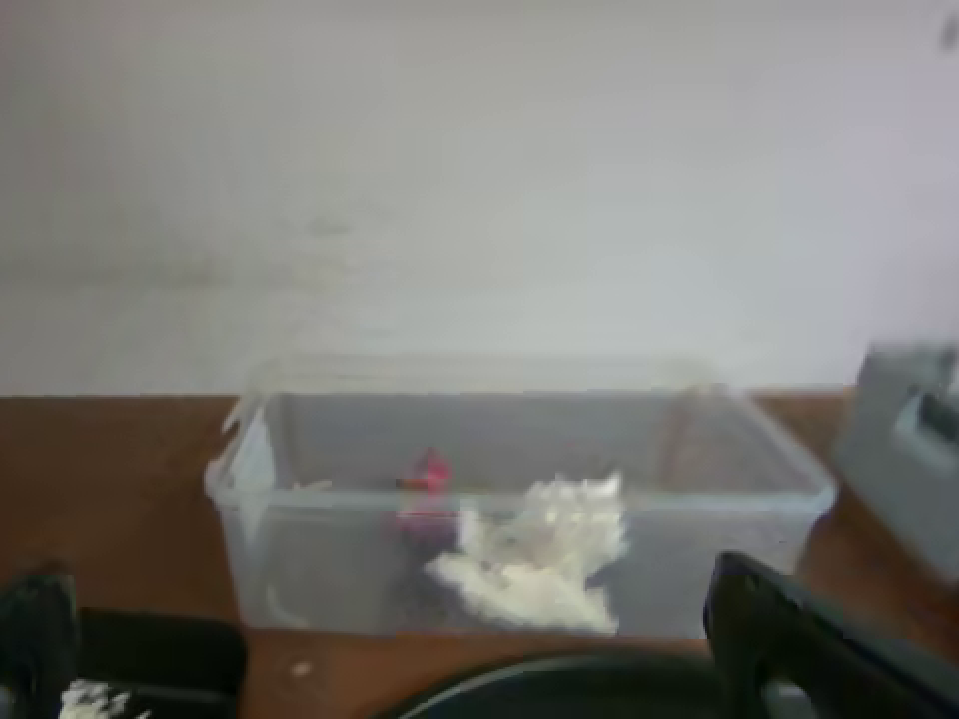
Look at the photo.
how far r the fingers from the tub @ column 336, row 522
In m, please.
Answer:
My estimate: 0.232 m.
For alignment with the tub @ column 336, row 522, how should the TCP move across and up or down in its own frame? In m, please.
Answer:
Move 0.030 m left and 0.140 m down.
